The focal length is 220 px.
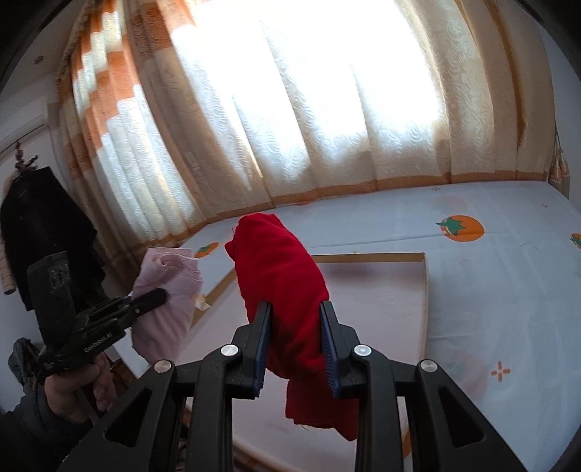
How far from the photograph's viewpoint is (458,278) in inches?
8.47

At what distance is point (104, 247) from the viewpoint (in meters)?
1.186

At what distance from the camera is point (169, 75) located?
0.454 meters

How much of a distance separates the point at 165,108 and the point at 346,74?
563mm

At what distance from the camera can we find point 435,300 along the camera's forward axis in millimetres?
205

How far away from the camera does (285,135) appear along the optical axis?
49.7cm

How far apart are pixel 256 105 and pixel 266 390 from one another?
567 mm

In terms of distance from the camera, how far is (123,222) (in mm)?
1091

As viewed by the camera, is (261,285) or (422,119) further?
(422,119)

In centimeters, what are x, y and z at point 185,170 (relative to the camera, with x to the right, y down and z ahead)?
(-36.6, -27.6, 67.8)

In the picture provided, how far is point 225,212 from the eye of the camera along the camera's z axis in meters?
0.745

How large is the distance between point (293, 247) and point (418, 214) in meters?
0.339

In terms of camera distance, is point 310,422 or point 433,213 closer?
point 310,422

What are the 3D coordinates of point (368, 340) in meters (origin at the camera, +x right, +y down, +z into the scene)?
(0.076, 0.090, 0.201)

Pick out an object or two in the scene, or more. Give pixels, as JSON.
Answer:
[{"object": "dark coat", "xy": [40, 225]}, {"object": "pink underwear", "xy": [169, 314]}]

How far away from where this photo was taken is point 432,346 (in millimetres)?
163

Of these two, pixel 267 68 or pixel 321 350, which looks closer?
pixel 321 350

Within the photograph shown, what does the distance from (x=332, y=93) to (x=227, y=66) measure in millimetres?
282
